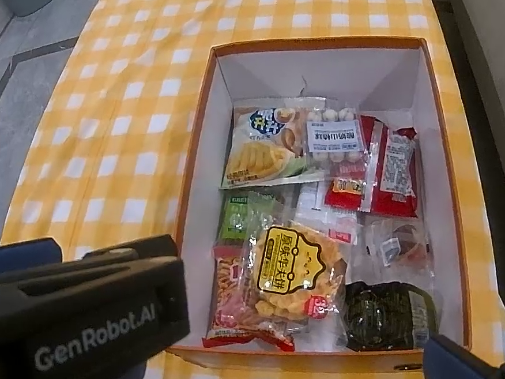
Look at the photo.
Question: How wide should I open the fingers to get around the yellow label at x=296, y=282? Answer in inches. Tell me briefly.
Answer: A grasp on the yellow label at x=296, y=282 requires a jaw opening of about 2.1 inches.

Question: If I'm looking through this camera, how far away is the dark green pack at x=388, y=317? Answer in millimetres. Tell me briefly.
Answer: The distance from the camera to the dark green pack at x=388, y=317 is 343 millimetres.

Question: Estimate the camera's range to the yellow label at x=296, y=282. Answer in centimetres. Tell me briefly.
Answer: From the viewpoint of this photo, the yellow label at x=296, y=282 is 34.2 centimetres away.

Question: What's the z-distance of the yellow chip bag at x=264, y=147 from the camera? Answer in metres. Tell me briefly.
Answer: From the viewpoint of this photo, the yellow chip bag at x=264, y=147 is 0.414 metres away.

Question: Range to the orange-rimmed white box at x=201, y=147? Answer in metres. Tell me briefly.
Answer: The range from the camera to the orange-rimmed white box at x=201, y=147 is 0.375 metres.

